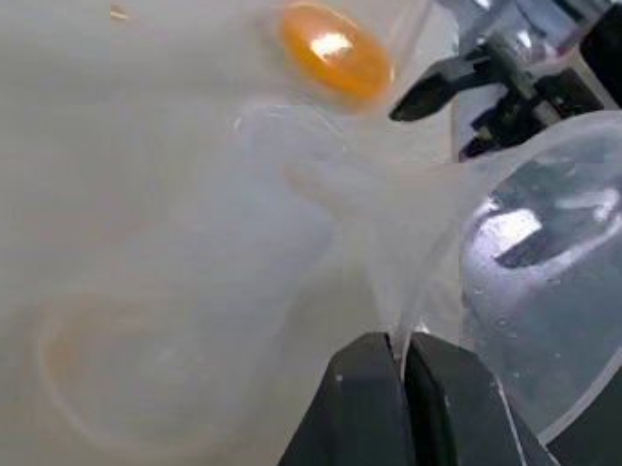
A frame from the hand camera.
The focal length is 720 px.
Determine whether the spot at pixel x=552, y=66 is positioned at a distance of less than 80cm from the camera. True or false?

true

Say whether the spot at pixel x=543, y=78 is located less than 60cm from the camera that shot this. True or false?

true

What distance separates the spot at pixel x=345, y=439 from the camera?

approx. 6.5cm

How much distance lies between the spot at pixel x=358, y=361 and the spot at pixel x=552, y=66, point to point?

approx. 32.6cm

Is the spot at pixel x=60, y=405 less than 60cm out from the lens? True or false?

true

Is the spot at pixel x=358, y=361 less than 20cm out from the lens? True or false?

true

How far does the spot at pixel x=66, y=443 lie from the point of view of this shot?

approx. 25.1cm

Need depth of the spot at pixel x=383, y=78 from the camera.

approx. 53.9cm

